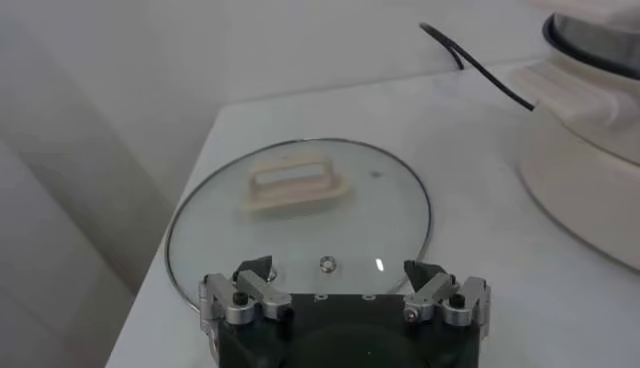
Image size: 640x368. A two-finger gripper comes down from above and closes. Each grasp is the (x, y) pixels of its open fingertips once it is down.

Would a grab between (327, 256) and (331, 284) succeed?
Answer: Yes

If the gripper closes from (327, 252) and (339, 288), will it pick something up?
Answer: Yes

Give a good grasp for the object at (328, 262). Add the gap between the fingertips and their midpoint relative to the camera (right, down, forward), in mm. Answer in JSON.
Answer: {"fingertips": [[301, 263], [357, 278]], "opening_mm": 52, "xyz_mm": [6, 75, 289]}

